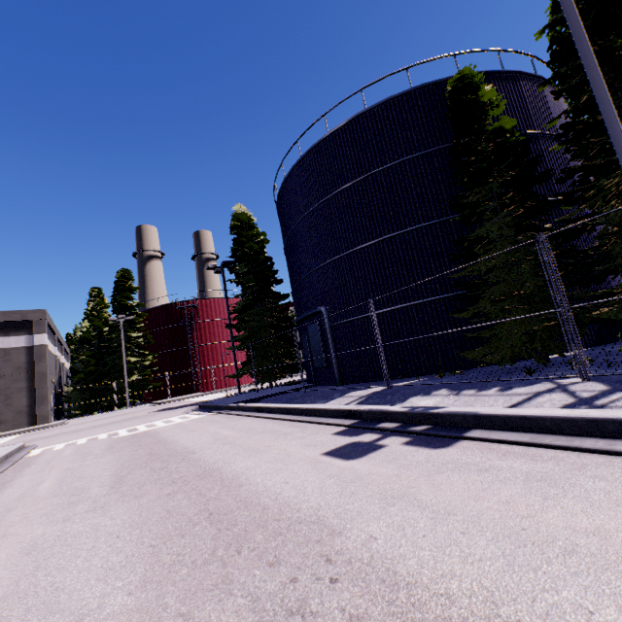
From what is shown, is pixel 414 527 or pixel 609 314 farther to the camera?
pixel 609 314

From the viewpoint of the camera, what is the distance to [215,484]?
14.6ft

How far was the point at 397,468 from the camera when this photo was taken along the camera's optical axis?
381 centimetres

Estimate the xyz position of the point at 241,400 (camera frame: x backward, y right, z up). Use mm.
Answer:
(-14750, -3296, -4264)

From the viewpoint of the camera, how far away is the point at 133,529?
3.48m

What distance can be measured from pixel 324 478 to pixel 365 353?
10357mm

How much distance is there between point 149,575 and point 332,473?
220cm

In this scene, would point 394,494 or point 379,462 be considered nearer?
point 394,494

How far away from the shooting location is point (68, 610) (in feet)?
7.51

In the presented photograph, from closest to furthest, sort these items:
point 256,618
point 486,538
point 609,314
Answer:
1. point 256,618
2. point 486,538
3. point 609,314

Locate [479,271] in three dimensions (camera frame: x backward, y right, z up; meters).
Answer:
(-10.42, 5.65, 1.32)

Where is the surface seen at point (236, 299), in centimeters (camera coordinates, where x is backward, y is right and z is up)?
(-4441, -1062, 160)

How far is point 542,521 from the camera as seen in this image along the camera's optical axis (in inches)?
91.4

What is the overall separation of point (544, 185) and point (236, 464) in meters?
15.4

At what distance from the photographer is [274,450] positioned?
18.8 feet

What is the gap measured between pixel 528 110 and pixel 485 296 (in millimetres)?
9247

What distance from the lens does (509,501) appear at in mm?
2656

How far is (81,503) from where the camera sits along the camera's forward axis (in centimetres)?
470

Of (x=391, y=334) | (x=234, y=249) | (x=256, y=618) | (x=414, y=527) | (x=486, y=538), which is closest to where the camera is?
(x=256, y=618)

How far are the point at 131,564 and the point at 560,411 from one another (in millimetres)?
4997

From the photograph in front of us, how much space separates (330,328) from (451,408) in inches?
394

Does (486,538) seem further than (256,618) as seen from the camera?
Yes

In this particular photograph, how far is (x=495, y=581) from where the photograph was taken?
1.85 metres
